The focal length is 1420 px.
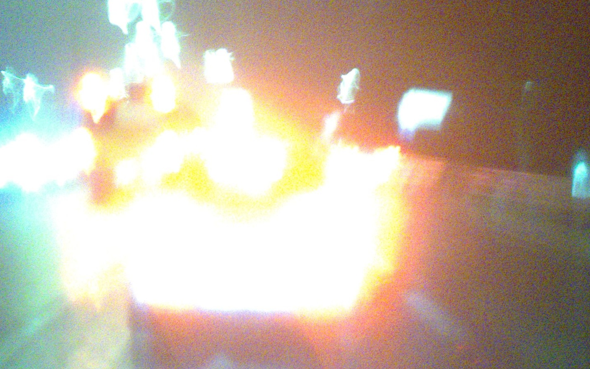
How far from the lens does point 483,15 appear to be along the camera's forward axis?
3523cm

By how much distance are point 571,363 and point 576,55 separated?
2551 centimetres

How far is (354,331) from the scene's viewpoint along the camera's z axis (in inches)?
387

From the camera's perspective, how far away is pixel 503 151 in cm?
5450

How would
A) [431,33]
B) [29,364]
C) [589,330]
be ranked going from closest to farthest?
[29,364] < [589,330] < [431,33]

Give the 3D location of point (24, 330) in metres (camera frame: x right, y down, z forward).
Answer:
(-2.16, 1.15, 11.30)

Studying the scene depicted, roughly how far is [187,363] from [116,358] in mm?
502

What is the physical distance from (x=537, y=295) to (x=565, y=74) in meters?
20.8

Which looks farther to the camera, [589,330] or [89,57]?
[89,57]

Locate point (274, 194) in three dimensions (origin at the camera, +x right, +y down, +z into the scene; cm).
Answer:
(-14, 7, 982)

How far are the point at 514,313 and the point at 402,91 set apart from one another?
42038 mm

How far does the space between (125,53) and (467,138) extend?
46.7ft

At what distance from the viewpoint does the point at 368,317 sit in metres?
9.86

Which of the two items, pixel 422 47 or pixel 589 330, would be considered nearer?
pixel 589 330

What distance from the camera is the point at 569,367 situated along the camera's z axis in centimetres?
997

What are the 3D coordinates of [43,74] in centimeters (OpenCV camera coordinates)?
(-1010, -440, 5697)

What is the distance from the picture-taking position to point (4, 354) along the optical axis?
10107 millimetres

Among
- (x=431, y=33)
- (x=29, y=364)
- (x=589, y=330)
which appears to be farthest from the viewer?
(x=431, y=33)

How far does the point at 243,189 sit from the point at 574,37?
25971 millimetres

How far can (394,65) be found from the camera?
54450 millimetres

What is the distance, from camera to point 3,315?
1216 centimetres

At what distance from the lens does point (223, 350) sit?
9874 millimetres

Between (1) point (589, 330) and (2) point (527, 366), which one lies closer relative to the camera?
(2) point (527, 366)
